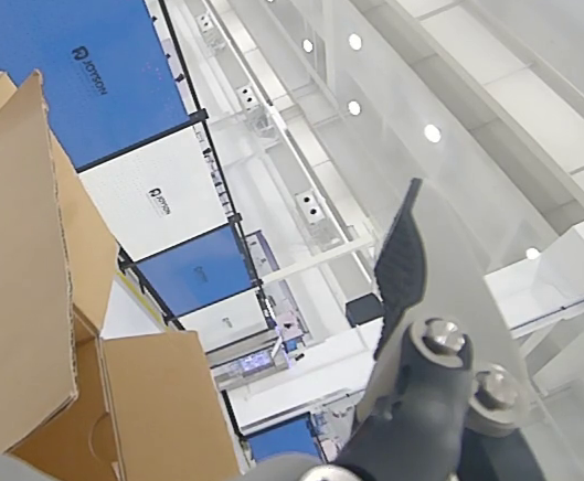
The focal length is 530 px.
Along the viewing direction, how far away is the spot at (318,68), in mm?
8526 millimetres.
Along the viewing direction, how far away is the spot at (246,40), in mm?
8218 millimetres.
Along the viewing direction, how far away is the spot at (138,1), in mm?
2425 millimetres.
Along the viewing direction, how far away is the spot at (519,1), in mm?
6155 millimetres.
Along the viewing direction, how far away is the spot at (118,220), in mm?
3667 millimetres.
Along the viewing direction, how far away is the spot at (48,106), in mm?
2675 millimetres.
